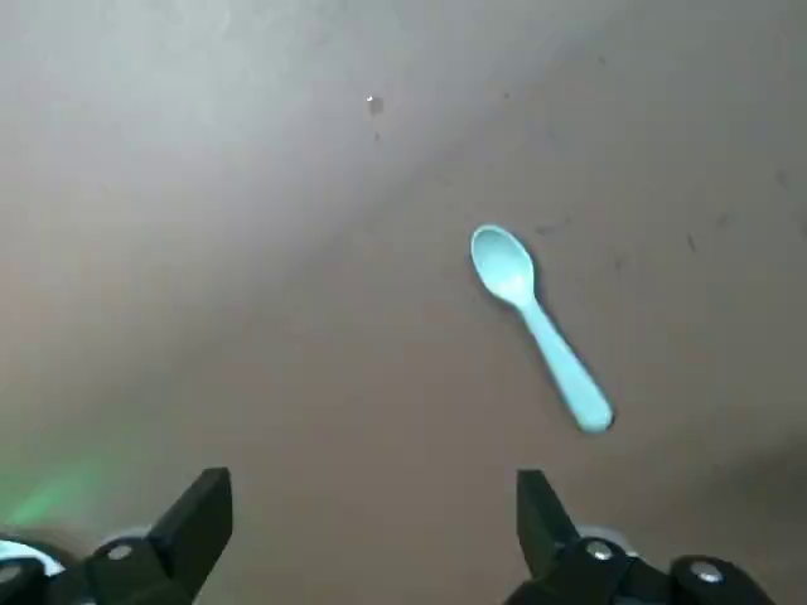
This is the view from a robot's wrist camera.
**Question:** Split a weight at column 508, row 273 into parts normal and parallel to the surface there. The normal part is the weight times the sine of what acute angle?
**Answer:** 87 degrees

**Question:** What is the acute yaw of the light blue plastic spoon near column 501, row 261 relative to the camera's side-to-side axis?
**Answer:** 54 degrees

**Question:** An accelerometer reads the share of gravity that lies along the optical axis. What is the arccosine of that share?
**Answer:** 18 degrees

